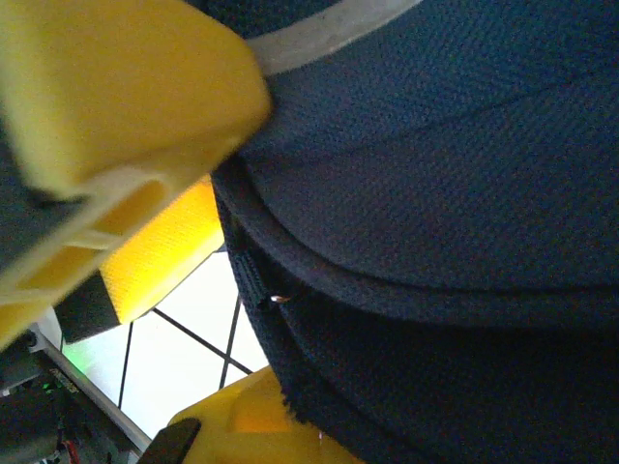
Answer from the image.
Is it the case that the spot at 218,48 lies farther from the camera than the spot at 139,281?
no

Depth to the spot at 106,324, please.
approx. 11 cm

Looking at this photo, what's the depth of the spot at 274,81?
approx. 7 cm

